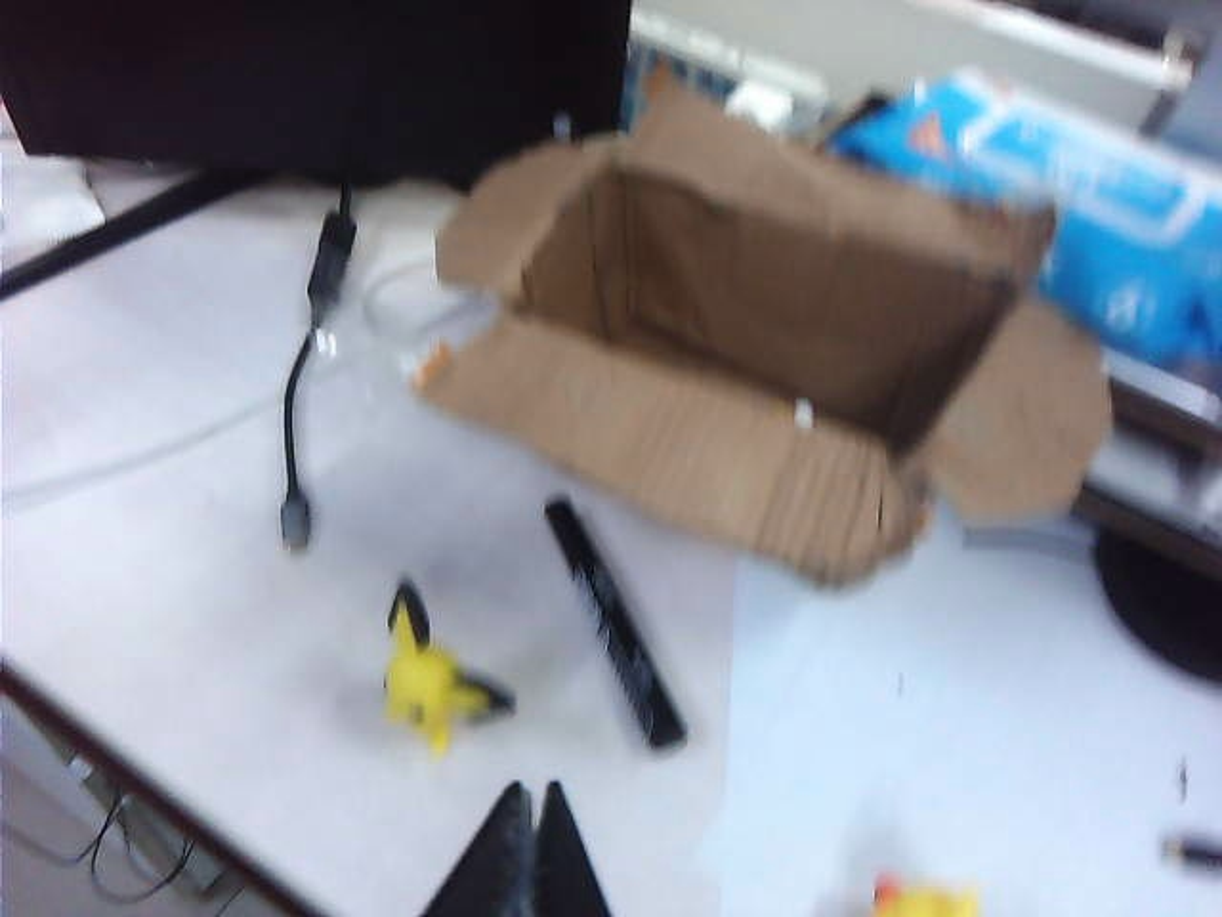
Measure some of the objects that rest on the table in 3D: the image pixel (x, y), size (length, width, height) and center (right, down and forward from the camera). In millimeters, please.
yellow toy figurine: [426, 688]; [57, 29, 65]; [-70, 97, 346] mm

